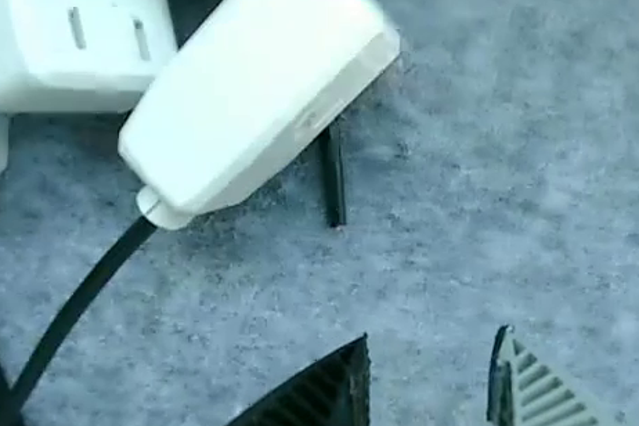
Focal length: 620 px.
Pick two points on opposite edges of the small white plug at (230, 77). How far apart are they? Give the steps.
Actual size ≈ 2.7 cm
Edges: (191, 38), (302, 149)
Size in pixels = √((302 − 191)² + (149 − 38)²) = 157 px
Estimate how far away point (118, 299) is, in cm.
13.9
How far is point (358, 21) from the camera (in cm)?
9.3
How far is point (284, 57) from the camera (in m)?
0.095
